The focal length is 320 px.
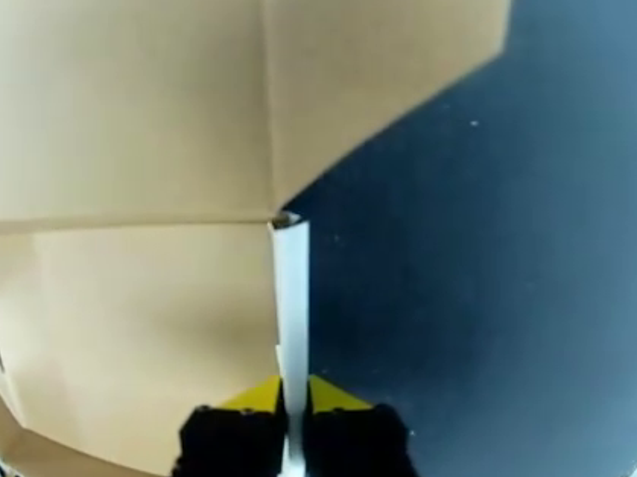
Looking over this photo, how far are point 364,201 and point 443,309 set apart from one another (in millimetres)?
52

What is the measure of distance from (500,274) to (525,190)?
0.120 ft

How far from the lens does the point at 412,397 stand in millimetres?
119

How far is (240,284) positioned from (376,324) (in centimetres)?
5.3

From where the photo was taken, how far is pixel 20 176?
0.106 meters

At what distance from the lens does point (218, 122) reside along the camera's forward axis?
0.108 meters

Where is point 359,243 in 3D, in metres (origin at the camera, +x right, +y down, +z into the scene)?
(0.015, 0.002, 0.113)

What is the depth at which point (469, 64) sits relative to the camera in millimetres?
108

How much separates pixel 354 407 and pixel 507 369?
9.0 cm

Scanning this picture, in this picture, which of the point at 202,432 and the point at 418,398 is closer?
the point at 202,432

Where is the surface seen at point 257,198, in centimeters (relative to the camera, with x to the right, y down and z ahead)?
(-2.1, -1.4, 11.2)

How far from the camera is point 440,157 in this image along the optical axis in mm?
111

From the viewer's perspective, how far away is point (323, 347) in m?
0.116

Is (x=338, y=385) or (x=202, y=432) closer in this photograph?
(x=202, y=432)

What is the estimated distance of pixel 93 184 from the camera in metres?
0.109

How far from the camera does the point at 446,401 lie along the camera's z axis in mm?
120

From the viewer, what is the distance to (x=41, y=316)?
4.57 inches

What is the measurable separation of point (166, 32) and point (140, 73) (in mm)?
21

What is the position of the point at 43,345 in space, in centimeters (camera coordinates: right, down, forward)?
(-14.9, 5.7, 11.8)

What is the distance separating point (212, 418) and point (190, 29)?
0.140m
